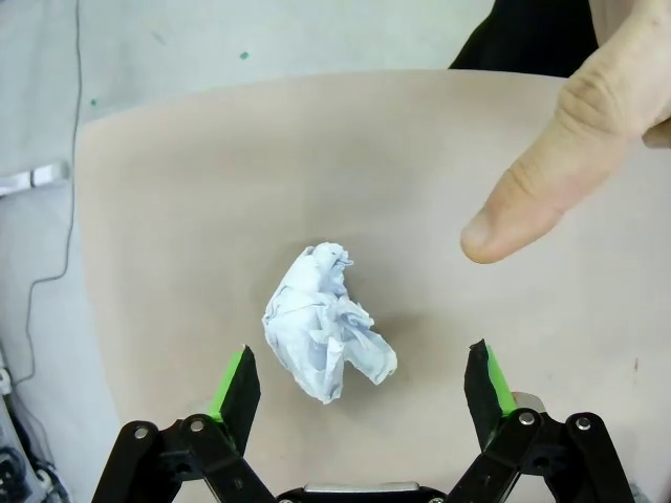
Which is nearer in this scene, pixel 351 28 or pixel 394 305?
pixel 394 305

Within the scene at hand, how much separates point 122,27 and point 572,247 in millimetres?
1388

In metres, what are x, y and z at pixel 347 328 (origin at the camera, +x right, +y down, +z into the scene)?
(0.003, 0.029, 0.151)

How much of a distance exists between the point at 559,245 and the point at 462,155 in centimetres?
6.8

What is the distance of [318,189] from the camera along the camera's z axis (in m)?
0.165

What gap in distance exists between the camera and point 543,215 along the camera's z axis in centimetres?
7.2

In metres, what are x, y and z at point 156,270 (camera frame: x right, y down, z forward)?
(-0.088, 0.007, 0.169)

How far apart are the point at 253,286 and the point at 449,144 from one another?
110mm

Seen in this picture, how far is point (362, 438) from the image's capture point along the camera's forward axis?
180 millimetres

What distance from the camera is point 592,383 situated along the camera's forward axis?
179 mm

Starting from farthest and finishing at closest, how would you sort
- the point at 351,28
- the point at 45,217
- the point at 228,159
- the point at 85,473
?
1. the point at 85,473
2. the point at 45,217
3. the point at 351,28
4. the point at 228,159

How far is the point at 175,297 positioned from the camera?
17.0 cm

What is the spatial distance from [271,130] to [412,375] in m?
0.132

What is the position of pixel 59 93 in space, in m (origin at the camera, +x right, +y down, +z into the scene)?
(-0.989, -0.577, 0.988)

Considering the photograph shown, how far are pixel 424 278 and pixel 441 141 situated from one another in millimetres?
63

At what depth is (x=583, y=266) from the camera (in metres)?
0.170

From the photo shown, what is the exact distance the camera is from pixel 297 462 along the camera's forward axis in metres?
0.181

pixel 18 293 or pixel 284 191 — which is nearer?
pixel 284 191

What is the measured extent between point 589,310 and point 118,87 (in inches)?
51.06

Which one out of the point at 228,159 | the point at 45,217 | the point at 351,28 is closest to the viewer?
the point at 228,159

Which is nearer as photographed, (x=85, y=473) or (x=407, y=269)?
(x=407, y=269)

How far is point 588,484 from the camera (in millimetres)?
64

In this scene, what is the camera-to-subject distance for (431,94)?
16.0 cm
